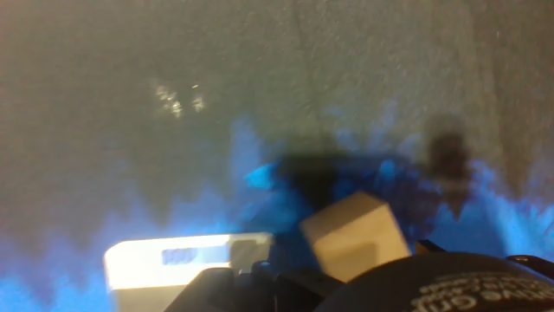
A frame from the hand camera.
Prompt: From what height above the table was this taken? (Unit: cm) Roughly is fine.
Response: The camera is at 26 centimetres.

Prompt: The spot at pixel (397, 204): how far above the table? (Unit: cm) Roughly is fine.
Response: It's 0 centimetres up.

